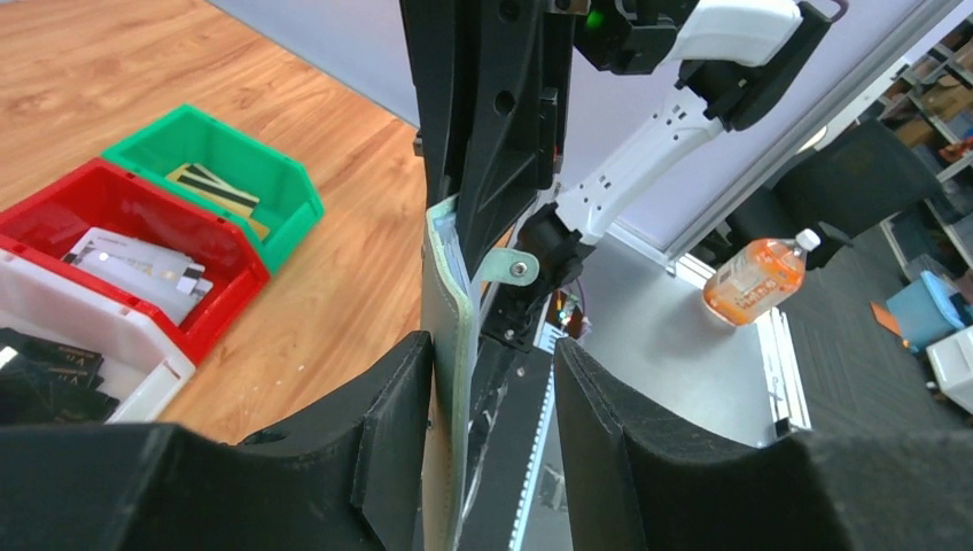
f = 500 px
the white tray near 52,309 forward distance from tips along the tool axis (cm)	14
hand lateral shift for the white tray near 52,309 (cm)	left: 36
